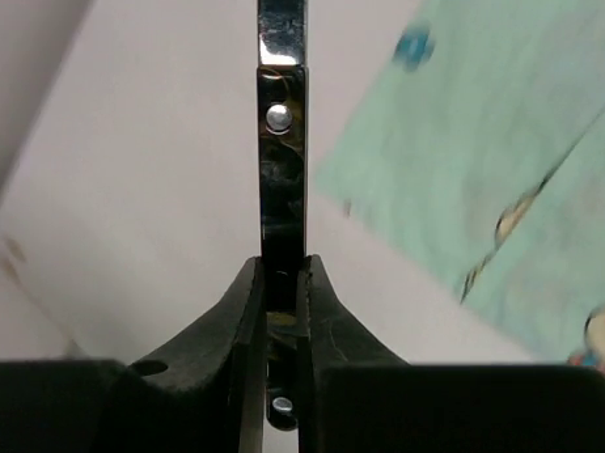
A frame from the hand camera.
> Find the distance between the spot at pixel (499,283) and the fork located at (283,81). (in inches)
Around 9.4 in, point to point.
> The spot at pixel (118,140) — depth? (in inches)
The camera is 17.0 in from the spot at pixel (118,140).
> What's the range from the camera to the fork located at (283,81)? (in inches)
It's 4.9 in away.
